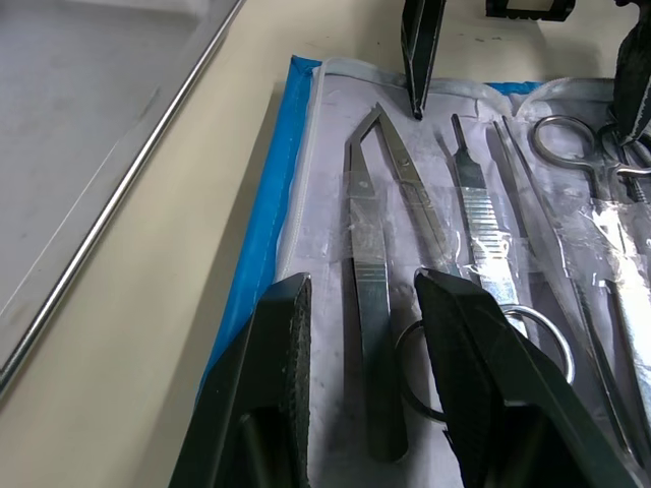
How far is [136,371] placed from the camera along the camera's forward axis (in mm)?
114

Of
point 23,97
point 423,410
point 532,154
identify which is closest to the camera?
point 423,410

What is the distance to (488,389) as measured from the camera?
61 millimetres

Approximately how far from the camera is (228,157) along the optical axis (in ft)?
0.52

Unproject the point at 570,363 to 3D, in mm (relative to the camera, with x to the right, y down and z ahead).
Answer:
(61, 30, 99)

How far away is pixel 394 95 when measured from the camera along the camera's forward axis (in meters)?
0.17

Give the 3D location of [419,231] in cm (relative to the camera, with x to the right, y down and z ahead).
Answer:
(2.8, -0.4, 12.1)

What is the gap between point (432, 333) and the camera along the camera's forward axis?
0.09 meters

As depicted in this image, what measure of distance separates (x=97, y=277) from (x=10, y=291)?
0.03 m

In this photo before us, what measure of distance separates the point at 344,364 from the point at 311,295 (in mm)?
20

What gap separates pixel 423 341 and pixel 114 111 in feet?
0.54

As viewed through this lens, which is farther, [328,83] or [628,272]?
[328,83]

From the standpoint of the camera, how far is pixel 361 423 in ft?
0.30

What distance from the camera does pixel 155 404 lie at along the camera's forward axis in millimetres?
109

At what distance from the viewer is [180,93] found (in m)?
0.17

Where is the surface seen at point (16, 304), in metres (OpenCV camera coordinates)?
(-0.099, 0.020, 0.126)

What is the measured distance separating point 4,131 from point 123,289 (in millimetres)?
111

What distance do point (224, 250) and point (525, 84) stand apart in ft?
0.47

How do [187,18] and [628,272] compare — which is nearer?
[628,272]

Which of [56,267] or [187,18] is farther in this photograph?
[187,18]

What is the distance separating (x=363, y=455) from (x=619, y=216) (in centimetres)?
11.1

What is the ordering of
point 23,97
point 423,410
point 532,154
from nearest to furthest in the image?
point 423,410
point 532,154
point 23,97

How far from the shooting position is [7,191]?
0.506ft
